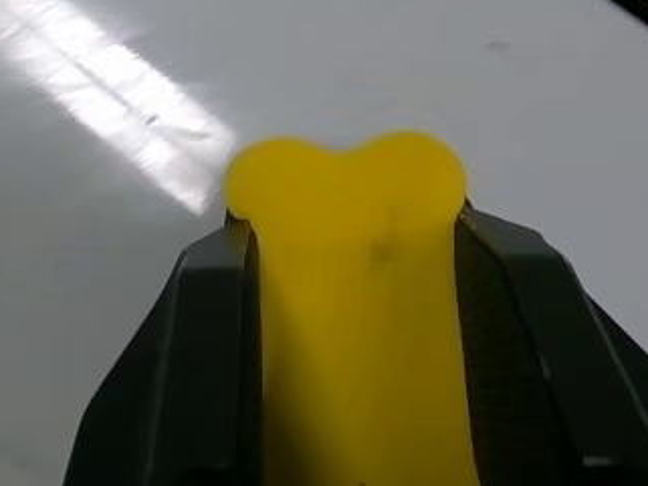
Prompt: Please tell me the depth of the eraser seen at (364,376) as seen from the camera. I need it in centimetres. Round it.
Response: Depth: 9 centimetres.

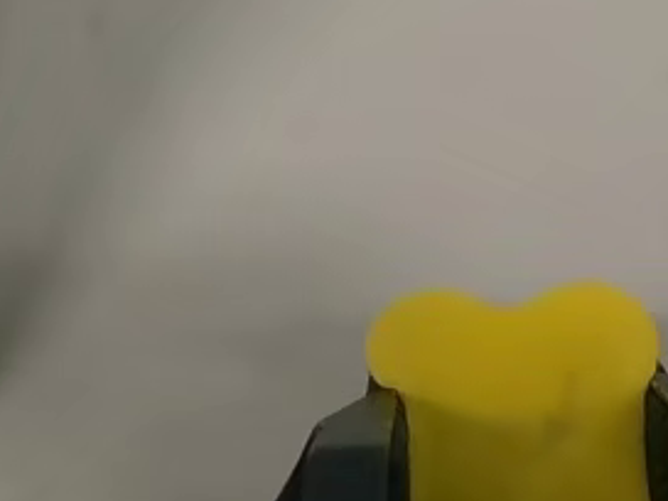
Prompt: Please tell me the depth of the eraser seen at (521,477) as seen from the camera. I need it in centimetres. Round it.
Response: Depth: 9 centimetres.

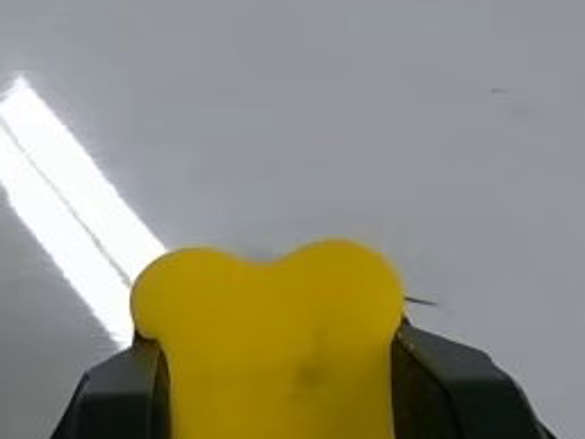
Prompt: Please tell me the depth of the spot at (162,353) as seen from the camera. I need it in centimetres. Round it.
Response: Depth: 10 centimetres.

